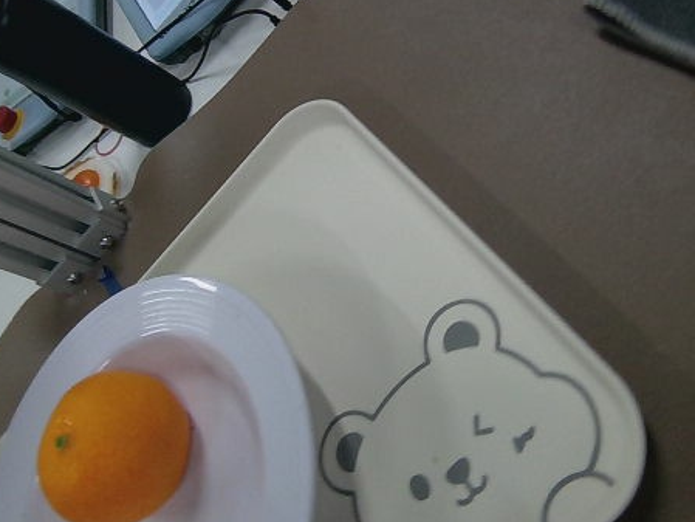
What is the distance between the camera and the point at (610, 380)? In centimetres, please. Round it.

~26 centimetres

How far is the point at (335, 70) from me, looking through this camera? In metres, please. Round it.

~0.41 metres

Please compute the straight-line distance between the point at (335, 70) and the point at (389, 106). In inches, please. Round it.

~2 inches

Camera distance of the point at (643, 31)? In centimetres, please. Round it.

~29 centimetres

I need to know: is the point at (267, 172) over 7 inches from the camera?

yes

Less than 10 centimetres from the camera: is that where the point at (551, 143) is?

no

